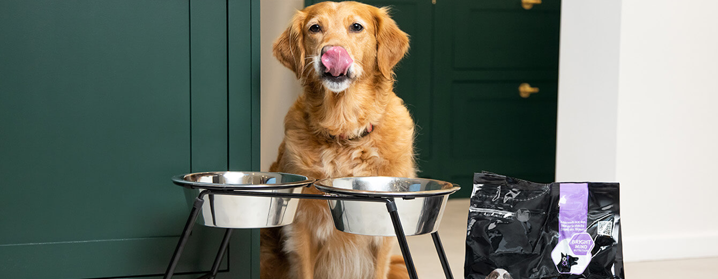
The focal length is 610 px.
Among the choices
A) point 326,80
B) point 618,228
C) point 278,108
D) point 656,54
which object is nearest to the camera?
point 618,228

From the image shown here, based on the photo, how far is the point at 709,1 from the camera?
8.13ft

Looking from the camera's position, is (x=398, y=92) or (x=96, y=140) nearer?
(x=96, y=140)

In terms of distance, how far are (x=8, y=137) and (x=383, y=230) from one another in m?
0.84

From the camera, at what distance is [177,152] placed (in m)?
1.41

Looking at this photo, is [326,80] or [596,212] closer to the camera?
[596,212]

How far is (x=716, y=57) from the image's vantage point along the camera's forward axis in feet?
8.22

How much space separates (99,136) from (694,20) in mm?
2263

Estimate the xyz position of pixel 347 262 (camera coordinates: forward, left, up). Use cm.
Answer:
(163, 3, -32)

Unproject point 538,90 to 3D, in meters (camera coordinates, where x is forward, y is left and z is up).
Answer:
(3.84, -1.13, 0.31)

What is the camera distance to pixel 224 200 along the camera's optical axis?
1.16m

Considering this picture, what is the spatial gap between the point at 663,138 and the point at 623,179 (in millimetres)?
239

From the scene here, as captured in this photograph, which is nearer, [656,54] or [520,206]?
[520,206]

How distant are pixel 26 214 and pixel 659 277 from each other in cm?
201

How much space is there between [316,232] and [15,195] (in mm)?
691

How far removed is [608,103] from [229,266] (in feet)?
5.51

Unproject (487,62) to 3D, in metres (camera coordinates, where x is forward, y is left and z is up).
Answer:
(3.75, -0.79, 0.47)

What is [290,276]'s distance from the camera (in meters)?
1.63

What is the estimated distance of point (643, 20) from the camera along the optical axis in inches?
94.4

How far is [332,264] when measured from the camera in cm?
163

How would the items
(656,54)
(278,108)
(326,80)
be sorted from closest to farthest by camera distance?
(326,80)
(656,54)
(278,108)

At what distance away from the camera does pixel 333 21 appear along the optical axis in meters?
1.50

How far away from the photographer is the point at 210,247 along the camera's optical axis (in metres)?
1.45
